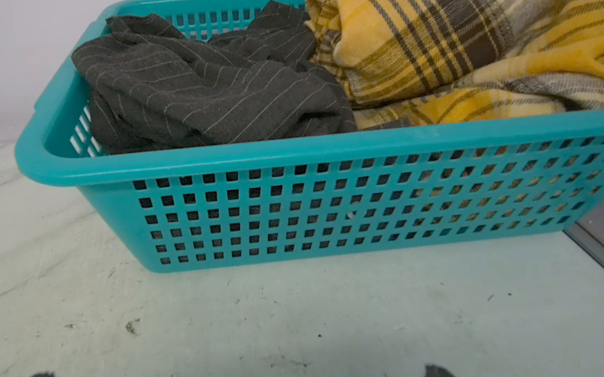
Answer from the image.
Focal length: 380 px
Could you estimate how far the spot at (337, 54) is from the camera (cm)? Answer in JSON.
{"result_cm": 25.6}

Give me the range from the camera to the spot at (65, 37). Report lengths in cm. Answer in JSON.
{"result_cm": 33.2}

which one is more distant the spot at (294, 17) or the spot at (132, 261)
Answer in JSON.
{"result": "spot at (294, 17)"}

